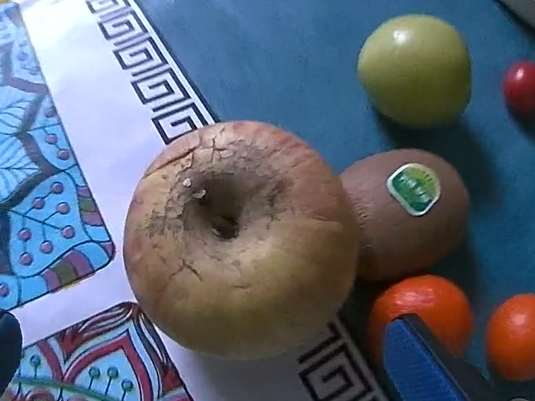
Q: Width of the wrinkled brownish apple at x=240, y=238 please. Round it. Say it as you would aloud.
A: seven centimetres
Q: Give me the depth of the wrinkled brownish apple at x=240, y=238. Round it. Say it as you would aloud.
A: eleven centimetres
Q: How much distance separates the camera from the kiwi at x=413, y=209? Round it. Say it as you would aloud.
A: fourteen centimetres
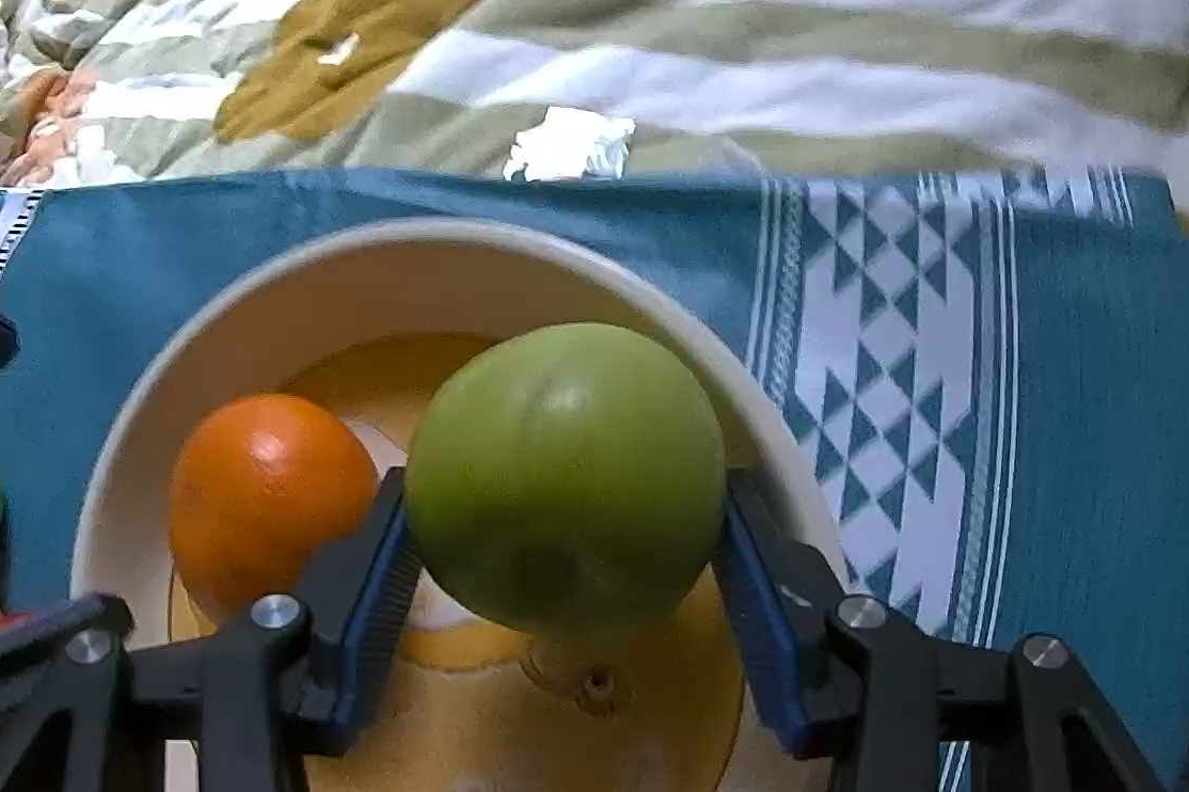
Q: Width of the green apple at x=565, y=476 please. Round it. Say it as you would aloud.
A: five centimetres
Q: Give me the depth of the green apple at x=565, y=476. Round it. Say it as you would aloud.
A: nine centimetres
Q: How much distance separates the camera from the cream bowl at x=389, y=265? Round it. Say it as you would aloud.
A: sixteen centimetres
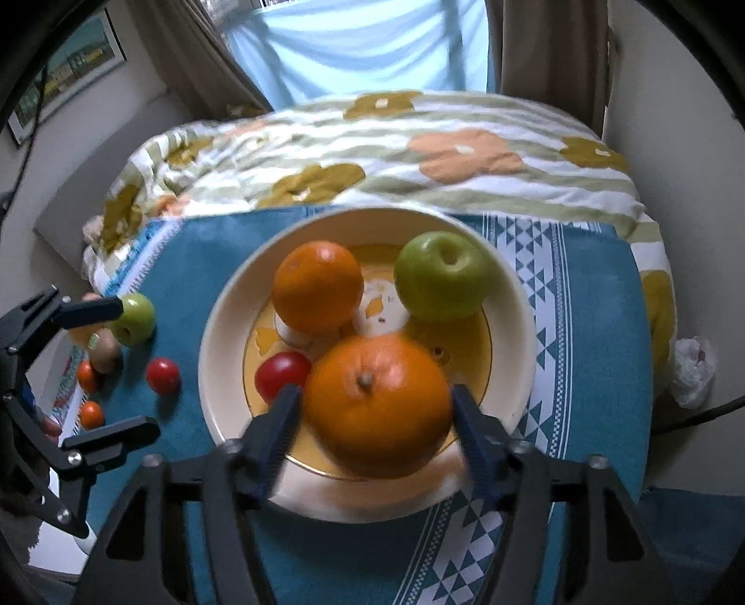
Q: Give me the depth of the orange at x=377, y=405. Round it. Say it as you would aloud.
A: eight centimetres
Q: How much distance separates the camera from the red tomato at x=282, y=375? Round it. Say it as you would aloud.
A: fifteen centimetres
